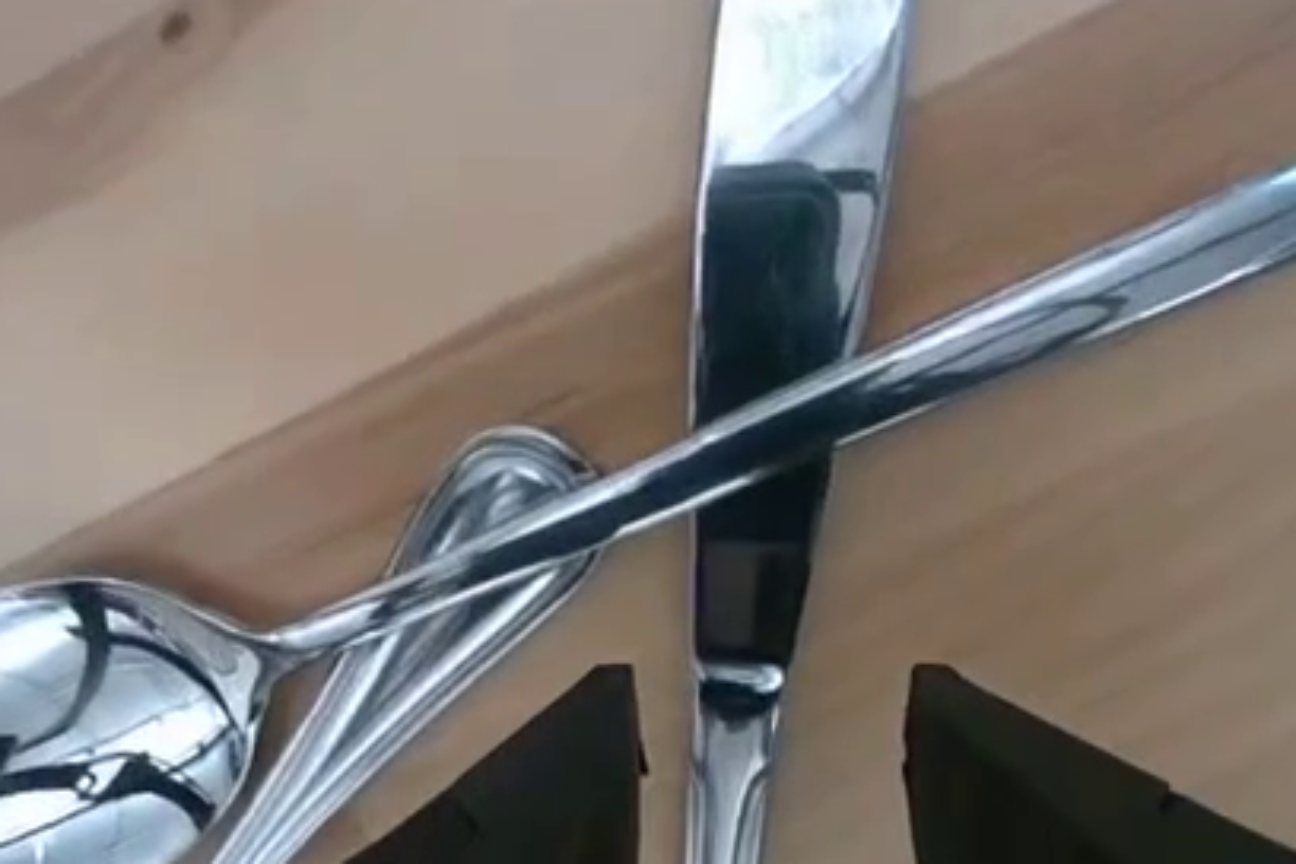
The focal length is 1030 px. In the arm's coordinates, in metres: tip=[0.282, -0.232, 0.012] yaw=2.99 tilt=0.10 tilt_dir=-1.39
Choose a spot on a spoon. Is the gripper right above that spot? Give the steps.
Spoon: at (601, 493)
Going straight down, the gripper lands at: (757, 654)
Error right in the image ≈ -0.018 m
Error up in the image ≈ 0.020 m
Image right, in the arm's axes = (cos(yaw), sin(yaw)) = (cos(2.99), sin(2.99)) = (-0.989, 0.151)
Image up, in the arm's axes = (-sin(yaw), cos(yaw)) = (-0.151, -0.989)
Move = error right * image right + error up * image up = -0.018 * (-0.989, 0.151) + 0.020 * (-0.151, -0.989) = (0.015, -0.022) m
Target = tip + move = (0.282, -0.232) + (0.015, -0.022) = (0.297, -0.254) m
Distance to move = sqrt(0.015^2 + (-0.022)^2) = 0.027 m
Lined up (within 0.02 m)? 0.027 >= 0.02, so no
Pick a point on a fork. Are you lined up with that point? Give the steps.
Fork: at (360, 709)
Going straight down, the gripper lands at: (757, 654)
Error right in the image ≈ -0.050 m
Error up in the image ≈ -0.007 m
Image right, in the arm's axes = (cos(yaw), sin(yaw)) = (cos(2.99), sin(2.99)) = (-0.989, 0.151)
Image up, in the arm's axes = (-sin(yaw), cos(yaw)) = (-0.151, -0.989)
Move = error right * image right + error up * image up = -0.050 * (-0.989, 0.151) + (-0.007) * (-0.151, -0.989) = (0.051, -0.001) m
Target = tip + move = (0.282, -0.232) + (0.051, -0.001) = (0.333, -0.233) m
Distance to move = sqrt(0.051^2 + (-0.001)^2) = 0.051 m
Lined up (within 0.02 m)? 0.051 >= 0.02, so no
